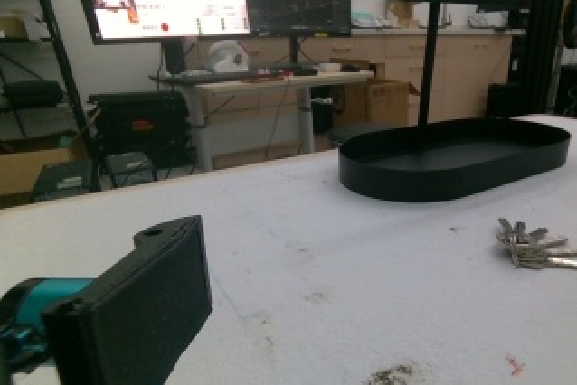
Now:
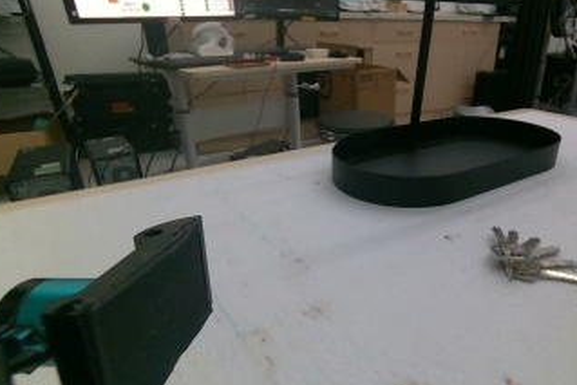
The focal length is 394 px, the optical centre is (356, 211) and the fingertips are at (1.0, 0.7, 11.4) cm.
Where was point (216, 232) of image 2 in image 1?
[223, 226]
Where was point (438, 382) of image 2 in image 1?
[439, 361]
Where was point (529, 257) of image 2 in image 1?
[535, 245]
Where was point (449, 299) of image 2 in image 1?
[453, 284]
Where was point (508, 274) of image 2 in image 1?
[514, 261]
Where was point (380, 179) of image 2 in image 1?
[386, 175]
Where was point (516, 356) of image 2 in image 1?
[521, 338]
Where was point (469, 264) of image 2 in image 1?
[474, 253]
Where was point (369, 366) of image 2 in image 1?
[369, 346]
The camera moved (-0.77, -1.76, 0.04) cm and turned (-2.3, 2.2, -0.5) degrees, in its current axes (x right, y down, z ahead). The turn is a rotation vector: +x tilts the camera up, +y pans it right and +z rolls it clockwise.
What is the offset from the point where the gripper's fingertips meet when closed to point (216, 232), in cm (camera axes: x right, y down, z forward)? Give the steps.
Match in image 1: (223, 226)
Lens distortion: small
Corrected for the turn = (223, 226) rotated by (2.3, -2.2, 0.5) degrees = (206, 209)
Disparity in y = 209 − 232 = -23 px
Pixels from centre = 209 − 211 = -2 px
Depth = (focal length × move down − pixels from centre × move ahead) ÷ disparity = (394 × (-1.76) − (-2) × 0.04) ÷ (-23) = (-693.44 − (-0.08)) ÷ (-23) = -693.36 ÷ (-23) = 30.1 cm
Right of the camera = (x − centre x) × depth ÷ focal length = (216 − 356) × 30.1 ÷ 394 = -10.7 cm
Down from the camera = (y − centre y) × depth ÷ focal length = (232 − 211) × 30.1 ÷ 394 = 1.6 cm
From the fingertips = (right, down, depth) − fingertips = (-10.7, 1.6, 30.1) − (1.0, 0.7, 11.4) = (-11.7, 0.9, 18.7) cm
Would closing now pinch that exact spot? no
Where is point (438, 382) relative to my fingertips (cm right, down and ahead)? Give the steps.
Match in image 1: (439, 361)
Lens distortion: small
Corrected for the turn = (439, 361) rotated by (2.3, -2.2, 0.5) degrees = (421, 343)
Disparity in y = 343 − 382 = -39 px
Pixels from centre = 343 − 211 = 132 px
Depth = (focal length × move down − pixels from centre × move ahead) ÷ disparity = (394 × (-1.76) − 132 × 0.04) ÷ (-39) = (-693.44 − 5.28) ÷ (-39) = -698.72 ÷ (-39) = 17.9 cm
Right of the camera = (x − centre x) × depth ÷ focal length = (438 − 356) × 17.9 ÷ 394 = 3.7 cm
Down from the camera = (y − centre y) × depth ÷ focal length = (382 − 211) × 17.9 ÷ 394 = 7.8 cm
From the fingertips = (right, down, depth) − fingertips = (3.7, 7.8, 17.9) − (1.0, 0.7, 11.4) = (2.7, 7.1, 6.5) cm
Would closing now pinch that exact spot? no
